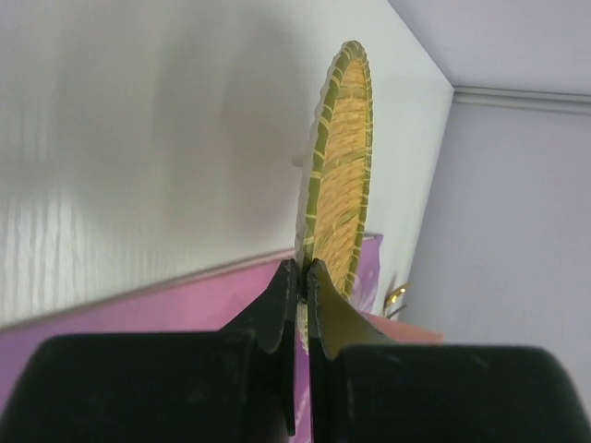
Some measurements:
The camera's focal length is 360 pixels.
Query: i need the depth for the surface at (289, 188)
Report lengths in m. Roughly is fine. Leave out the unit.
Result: 0.29
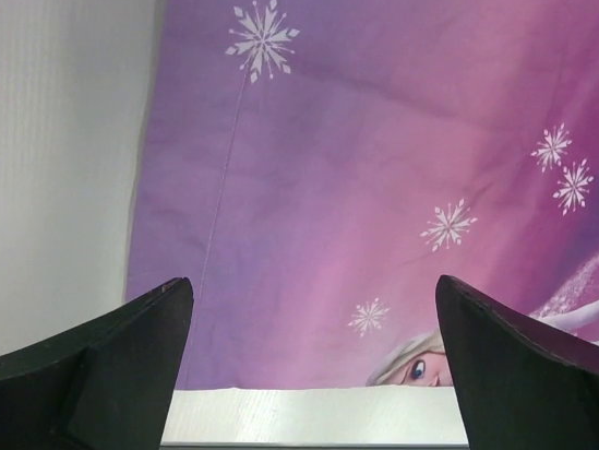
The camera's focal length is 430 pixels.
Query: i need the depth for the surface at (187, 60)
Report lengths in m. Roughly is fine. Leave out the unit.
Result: 0.23
